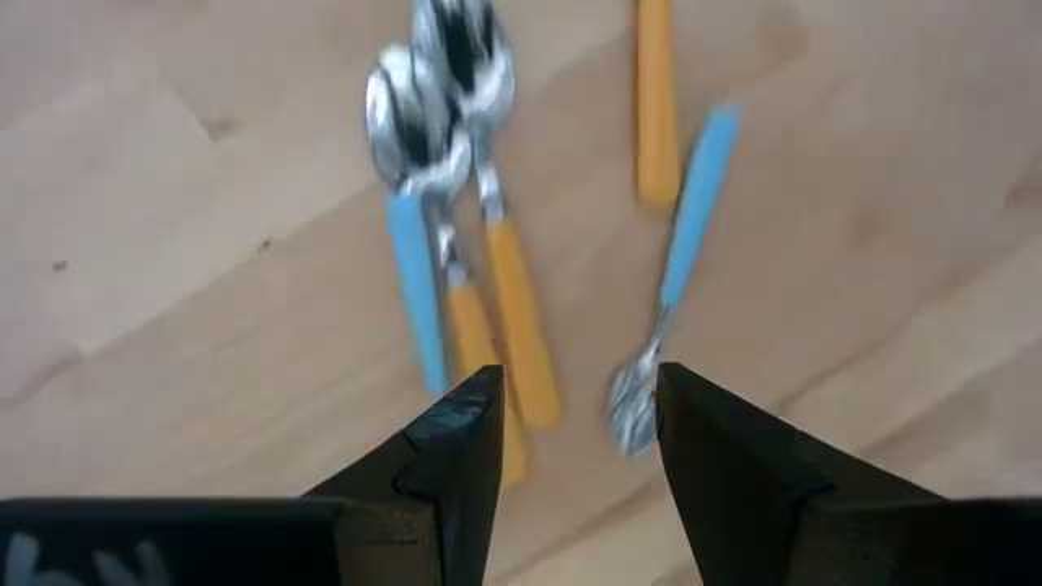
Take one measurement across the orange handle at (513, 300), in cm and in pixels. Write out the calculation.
Physical size ≈ 9.5 cm
Edges: (495, 222), (544, 426)
Apparent size = √((544 - 495)² + (426 - 222)²) = 210 px
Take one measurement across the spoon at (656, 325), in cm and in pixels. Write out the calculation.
Physical size ≈ 16.3 cm
Edges: (622, 451), (715, 109)
Apparent size = √((715 - 622)² + (451 - 109)²) = 354 px
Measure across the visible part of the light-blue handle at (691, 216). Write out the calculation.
Physical size ≈ 9.2 cm
Edges: (662, 303), (728, 107)
Apparent size = √((728 - 662)² + (303 - 107)²) = 207 px
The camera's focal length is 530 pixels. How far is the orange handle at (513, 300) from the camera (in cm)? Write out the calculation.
Distance = focal length × physical size / apparent size = 530 × 9.5 / 210 = 24.0 cm
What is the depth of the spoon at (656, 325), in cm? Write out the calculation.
Distance = focal length × physical size / apparent size = 530 × 16.3 / 354 = 24.4 cm
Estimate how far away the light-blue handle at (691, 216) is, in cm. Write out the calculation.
Distance = focal length × physical size / apparent size = 530 × 9.2 / 207 = 23.6 cm
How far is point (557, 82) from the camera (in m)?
0.23
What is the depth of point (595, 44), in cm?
22.8
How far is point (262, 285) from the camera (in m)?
0.23
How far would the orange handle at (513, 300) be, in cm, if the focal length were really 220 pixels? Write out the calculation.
Distance = focal length × physical size / apparent size = 220 × 9.5 / 210 = 10.0 cm
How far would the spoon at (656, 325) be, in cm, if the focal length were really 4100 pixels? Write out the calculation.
Distance = focal length × physical size / apparent size = 4100 × 16.3 / 354 = 188.8 cm
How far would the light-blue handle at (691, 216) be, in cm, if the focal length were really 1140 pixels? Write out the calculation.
Distance = focal length × physical size / apparent size = 1140 × 9.2 / 207 = 50.7 cm
